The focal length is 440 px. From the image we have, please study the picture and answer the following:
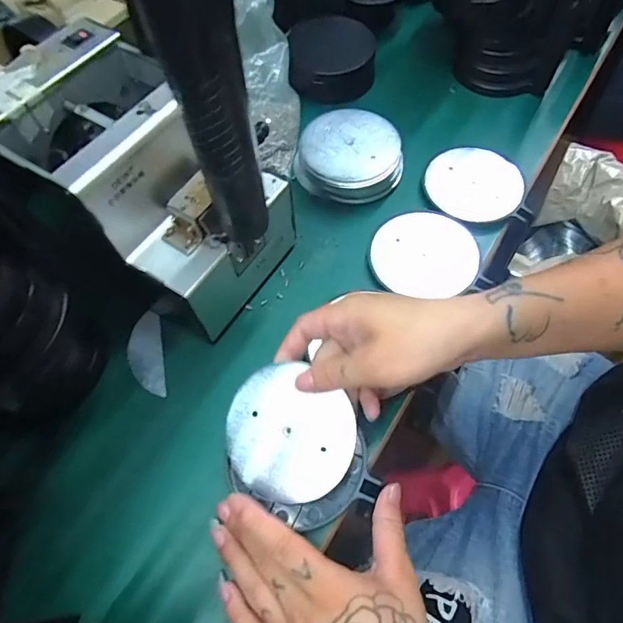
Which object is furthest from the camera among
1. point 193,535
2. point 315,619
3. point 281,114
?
point 281,114

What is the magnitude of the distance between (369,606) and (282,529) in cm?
6.6

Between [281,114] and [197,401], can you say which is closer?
[197,401]

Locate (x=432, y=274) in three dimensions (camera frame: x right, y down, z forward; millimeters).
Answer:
(110, -33, 395)

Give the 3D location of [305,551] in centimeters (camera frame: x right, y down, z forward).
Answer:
(-0.4, 14.4, 26.1)

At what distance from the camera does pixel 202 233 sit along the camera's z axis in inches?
12.60

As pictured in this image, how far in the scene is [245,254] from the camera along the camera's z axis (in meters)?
0.340

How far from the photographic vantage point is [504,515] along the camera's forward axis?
0.420m

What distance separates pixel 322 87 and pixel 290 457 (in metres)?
0.392

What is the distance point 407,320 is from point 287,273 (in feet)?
0.529

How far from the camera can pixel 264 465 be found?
0.309 m

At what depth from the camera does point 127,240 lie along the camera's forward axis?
32.4 cm

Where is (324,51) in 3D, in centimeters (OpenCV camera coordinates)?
(1.6, -29.9, 52.1)

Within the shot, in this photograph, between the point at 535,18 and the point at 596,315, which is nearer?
the point at 596,315

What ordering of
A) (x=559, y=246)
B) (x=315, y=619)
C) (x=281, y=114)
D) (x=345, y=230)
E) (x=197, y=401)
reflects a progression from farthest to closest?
(x=559, y=246), (x=281, y=114), (x=345, y=230), (x=197, y=401), (x=315, y=619)

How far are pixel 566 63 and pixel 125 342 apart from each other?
0.574 meters

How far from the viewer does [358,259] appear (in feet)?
1.343

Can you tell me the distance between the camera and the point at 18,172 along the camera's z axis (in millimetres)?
286

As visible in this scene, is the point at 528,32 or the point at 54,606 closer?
the point at 54,606

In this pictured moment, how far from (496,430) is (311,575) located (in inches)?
12.37

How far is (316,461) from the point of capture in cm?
29.8

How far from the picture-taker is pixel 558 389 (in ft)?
1.522

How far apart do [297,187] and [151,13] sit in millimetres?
264
